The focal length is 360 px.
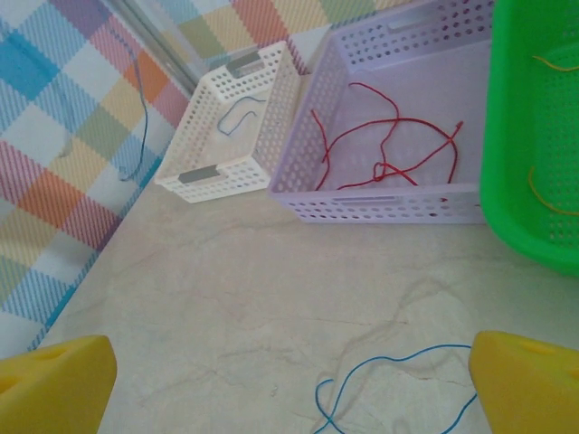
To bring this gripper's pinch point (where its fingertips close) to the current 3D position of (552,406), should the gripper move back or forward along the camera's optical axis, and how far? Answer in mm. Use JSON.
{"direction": "back", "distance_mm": 26}

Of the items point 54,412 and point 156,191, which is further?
point 156,191

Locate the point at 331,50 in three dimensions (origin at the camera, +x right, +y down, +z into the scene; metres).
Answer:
(0.075, -0.272, 0.572)

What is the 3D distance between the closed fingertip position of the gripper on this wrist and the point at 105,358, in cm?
4.8

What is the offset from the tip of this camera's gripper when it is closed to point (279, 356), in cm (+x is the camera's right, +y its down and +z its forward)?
(-0.9, 12.3, 31.1)

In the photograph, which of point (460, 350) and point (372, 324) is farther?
point (372, 324)

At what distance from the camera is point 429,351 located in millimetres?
331

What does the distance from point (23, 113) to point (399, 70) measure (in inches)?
26.44

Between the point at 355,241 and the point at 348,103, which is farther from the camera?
the point at 348,103

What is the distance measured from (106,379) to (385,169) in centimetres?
43.2

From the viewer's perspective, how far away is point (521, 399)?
0.07 meters

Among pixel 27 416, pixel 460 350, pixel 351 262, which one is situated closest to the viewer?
pixel 27 416

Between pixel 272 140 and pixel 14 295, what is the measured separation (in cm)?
57.2

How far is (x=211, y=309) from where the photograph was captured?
1.622ft

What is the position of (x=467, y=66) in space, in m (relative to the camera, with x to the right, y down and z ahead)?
(0.256, -0.214, 0.495)

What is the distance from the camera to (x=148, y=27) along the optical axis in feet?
2.60

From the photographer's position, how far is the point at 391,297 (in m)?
0.38

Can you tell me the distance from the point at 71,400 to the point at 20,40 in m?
0.79

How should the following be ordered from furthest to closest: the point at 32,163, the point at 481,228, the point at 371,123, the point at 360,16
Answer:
the point at 32,163, the point at 360,16, the point at 371,123, the point at 481,228

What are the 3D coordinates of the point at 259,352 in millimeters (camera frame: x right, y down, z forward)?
(-31, 159, 420)

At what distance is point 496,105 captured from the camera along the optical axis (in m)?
0.32

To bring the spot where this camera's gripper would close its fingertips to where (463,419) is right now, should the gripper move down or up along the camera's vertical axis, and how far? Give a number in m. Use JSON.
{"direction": "down", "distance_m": 0.132}

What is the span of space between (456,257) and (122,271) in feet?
1.84

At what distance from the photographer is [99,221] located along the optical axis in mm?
777

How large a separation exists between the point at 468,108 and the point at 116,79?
27.72 inches

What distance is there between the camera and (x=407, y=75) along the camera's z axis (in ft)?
1.80

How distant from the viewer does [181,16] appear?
73.9cm
